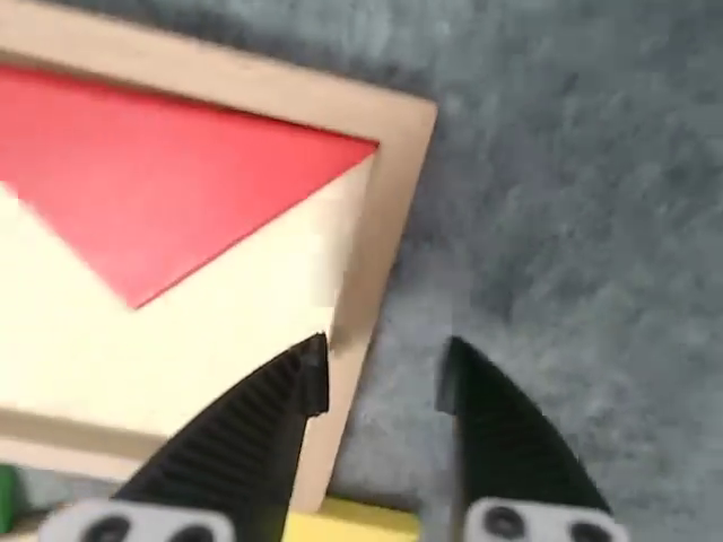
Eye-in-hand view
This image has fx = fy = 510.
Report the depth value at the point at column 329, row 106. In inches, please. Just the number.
4.0

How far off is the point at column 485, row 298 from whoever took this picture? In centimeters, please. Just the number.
12.7

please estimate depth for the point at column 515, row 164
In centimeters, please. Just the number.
11.2

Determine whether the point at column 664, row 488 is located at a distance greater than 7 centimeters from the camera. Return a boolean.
True

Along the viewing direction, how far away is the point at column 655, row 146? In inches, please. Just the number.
4.3

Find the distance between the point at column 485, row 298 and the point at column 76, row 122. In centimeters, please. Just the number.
9.9

